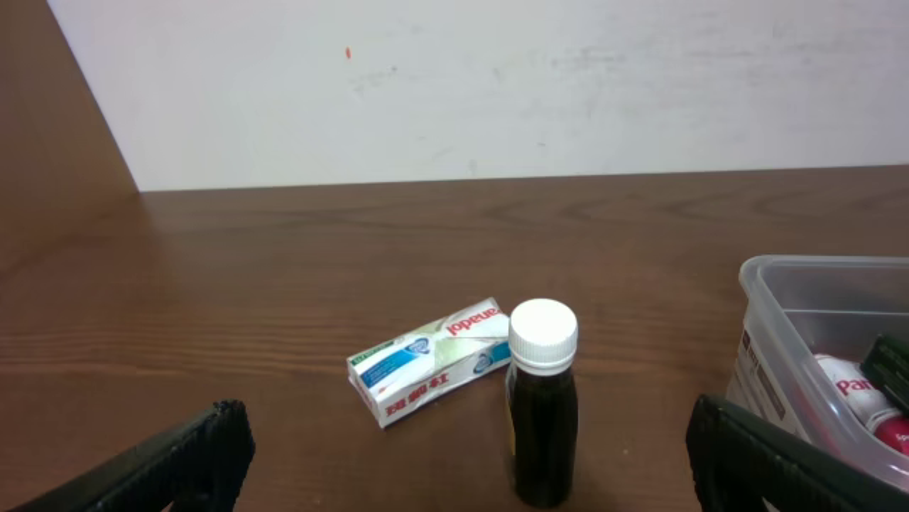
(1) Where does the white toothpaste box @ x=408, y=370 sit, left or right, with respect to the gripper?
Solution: left
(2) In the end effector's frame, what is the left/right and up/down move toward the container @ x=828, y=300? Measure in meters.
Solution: right 0.203 meters, then down 0.059 meters
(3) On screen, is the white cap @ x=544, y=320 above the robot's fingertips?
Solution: yes
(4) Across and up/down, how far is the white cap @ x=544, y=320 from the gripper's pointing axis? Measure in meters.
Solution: right 0.038 meters, then down 0.040 meters
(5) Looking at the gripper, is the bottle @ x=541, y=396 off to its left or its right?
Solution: right
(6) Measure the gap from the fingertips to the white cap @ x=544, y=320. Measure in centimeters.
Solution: around 11.0 centimeters
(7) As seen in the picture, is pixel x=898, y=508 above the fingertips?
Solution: no
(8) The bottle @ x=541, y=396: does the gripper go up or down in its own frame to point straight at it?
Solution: down
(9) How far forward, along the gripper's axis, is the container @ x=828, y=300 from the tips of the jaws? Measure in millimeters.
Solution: around 143 millimeters
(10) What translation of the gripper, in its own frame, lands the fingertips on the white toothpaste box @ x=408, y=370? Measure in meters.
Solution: left 0.031 meters, then down 0.118 meters, then forward 0.156 meters
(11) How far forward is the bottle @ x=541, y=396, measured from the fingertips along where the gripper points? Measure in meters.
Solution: around 0.082 meters
